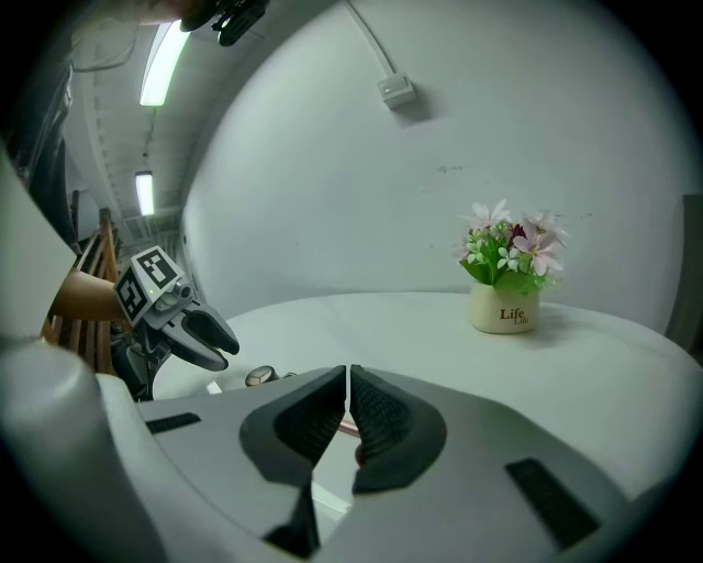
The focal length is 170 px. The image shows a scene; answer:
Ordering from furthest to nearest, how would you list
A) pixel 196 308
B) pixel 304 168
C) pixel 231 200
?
pixel 231 200 → pixel 304 168 → pixel 196 308

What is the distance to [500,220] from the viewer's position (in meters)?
0.156

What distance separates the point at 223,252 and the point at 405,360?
151.3cm

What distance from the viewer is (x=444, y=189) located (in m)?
0.350

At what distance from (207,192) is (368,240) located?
1.665m

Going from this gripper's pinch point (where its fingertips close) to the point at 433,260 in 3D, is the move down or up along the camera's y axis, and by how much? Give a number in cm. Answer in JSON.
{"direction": "up", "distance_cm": 11.4}

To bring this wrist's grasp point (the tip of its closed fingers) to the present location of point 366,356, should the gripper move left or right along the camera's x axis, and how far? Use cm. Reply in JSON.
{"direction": "right", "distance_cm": 3.1}

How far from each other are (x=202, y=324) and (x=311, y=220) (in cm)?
49.4

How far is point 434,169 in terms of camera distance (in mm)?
346

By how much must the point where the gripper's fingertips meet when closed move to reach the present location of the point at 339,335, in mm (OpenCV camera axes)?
(-15, 54, 220)

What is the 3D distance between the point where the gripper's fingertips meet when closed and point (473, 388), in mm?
163

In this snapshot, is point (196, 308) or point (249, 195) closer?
point (196, 308)

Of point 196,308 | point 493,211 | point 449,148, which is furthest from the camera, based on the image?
point 449,148

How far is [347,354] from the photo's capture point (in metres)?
0.263

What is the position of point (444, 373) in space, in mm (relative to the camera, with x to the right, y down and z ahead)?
(118, 114, 179)

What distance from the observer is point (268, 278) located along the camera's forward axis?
34.12 inches

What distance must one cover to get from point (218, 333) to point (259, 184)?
30.79 inches

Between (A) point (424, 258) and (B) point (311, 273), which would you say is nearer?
(A) point (424, 258)

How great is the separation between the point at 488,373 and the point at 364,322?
0.250 meters

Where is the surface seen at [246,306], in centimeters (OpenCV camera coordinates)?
(-80.8, 18.2, 116.3)

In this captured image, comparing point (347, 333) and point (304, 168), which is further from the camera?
point (304, 168)

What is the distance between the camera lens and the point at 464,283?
1.272 feet

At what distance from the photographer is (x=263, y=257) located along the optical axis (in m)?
0.842

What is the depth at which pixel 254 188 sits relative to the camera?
2.405 ft

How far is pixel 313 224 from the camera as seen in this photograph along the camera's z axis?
0.595 m

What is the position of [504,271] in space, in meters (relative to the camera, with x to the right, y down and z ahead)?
(0.210, -0.016, 0.179)

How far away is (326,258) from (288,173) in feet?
1.306
